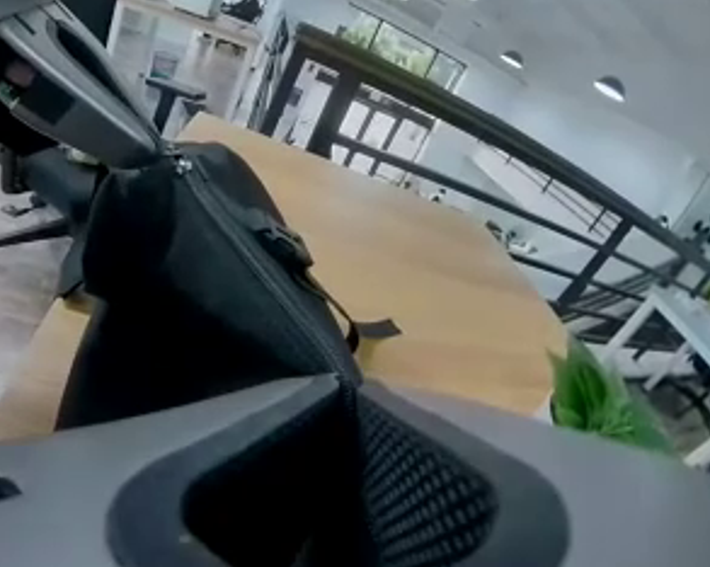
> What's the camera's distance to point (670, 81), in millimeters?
3872 millimeters.
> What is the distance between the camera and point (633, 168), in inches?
Estimated at 183.8 inches.
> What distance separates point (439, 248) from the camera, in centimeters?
71.8 centimeters from the camera.
